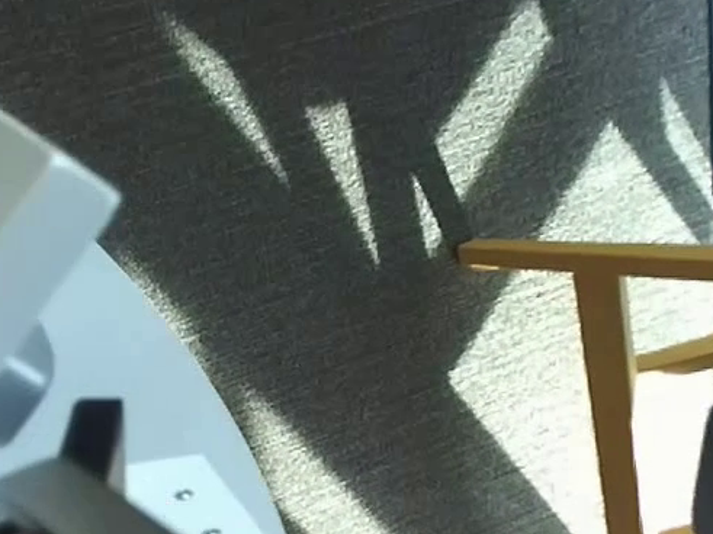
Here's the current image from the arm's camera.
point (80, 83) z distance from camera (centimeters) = 118
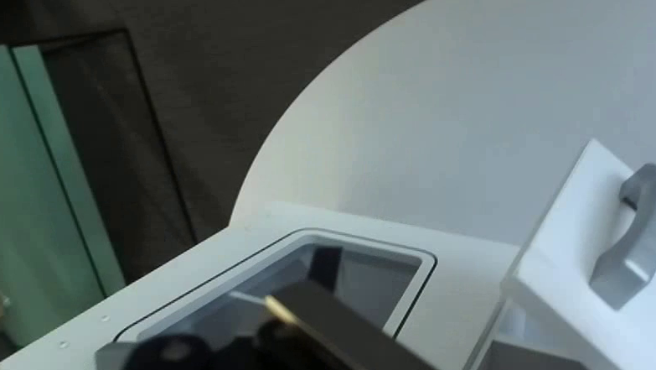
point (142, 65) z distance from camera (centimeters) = 178
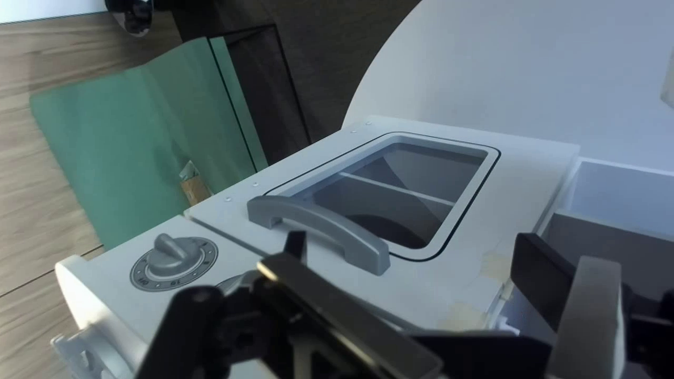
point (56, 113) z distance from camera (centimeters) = 155
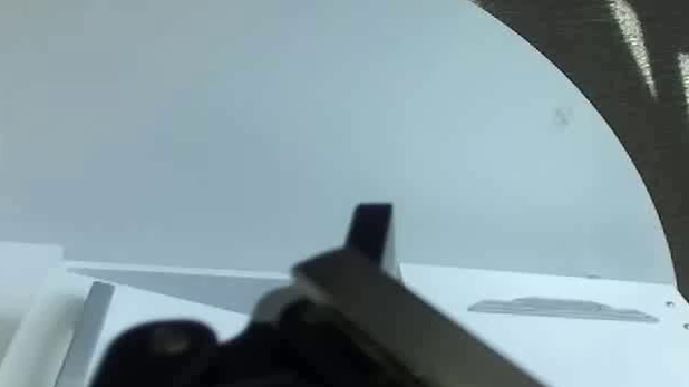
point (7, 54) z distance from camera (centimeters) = 63
